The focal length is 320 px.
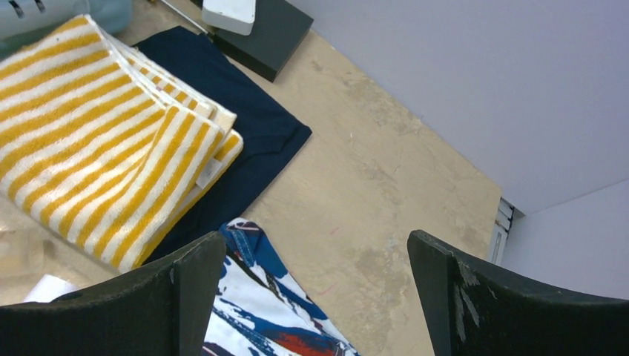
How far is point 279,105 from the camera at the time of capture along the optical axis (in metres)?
0.445

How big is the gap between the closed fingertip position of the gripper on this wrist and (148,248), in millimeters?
201

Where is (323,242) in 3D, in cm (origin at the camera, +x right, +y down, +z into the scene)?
(0.3, 7.4, 39.7)

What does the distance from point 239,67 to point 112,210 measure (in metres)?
0.284

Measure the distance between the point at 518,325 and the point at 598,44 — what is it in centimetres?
49.5

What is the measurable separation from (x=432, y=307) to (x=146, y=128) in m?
0.300

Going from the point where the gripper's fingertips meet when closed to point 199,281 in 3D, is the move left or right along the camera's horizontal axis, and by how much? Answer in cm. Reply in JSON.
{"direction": "left", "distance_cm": 4.1}

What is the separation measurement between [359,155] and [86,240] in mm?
348

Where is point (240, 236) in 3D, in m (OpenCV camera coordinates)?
(-0.081, 0.055, 0.325)

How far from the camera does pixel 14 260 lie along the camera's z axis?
0.819 feet

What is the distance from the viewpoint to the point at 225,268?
310 millimetres

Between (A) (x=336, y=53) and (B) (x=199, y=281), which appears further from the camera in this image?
(A) (x=336, y=53)

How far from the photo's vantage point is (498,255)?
54.4 centimetres

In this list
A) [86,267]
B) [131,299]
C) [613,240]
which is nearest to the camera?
[131,299]

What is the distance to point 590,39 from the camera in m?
0.398

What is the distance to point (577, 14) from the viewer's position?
38.9 centimetres

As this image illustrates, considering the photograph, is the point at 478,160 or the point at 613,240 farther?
the point at 478,160

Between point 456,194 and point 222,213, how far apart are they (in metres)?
0.382

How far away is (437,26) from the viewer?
1.556 feet

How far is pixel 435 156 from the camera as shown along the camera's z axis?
1.824ft

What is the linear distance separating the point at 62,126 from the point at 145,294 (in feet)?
0.906

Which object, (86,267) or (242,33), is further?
(242,33)

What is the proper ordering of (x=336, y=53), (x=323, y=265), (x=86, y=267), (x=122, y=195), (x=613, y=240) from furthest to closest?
(x=336, y=53) > (x=613, y=240) > (x=323, y=265) > (x=86, y=267) > (x=122, y=195)

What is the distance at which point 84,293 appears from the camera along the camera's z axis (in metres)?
0.075

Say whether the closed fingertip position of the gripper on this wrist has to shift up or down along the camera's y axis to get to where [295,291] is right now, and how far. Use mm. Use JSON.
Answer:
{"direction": "down", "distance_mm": 88}

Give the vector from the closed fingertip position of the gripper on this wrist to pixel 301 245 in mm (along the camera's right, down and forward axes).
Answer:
(-21, 49, 236)

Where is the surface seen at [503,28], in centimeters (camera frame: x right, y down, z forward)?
(24.9, -21.0, 43.5)
